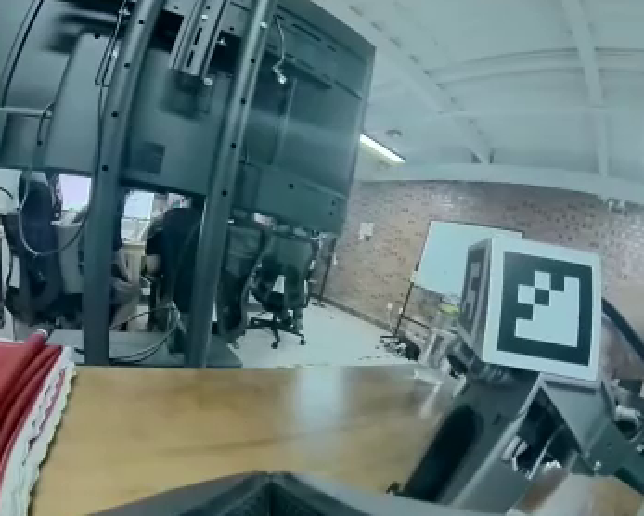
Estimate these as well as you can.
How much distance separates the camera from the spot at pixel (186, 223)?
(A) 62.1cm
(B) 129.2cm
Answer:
(B) 129.2cm
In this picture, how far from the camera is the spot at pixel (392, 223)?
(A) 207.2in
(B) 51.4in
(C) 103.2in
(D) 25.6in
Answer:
(A) 207.2in
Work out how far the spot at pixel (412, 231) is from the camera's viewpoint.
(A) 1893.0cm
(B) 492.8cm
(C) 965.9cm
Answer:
(B) 492.8cm
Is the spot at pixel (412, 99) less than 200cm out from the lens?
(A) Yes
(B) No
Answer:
(B) No
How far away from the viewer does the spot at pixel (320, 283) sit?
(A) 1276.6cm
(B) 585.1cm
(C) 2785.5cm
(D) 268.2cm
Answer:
(B) 585.1cm
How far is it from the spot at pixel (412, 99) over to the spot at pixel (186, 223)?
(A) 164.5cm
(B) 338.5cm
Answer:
(B) 338.5cm
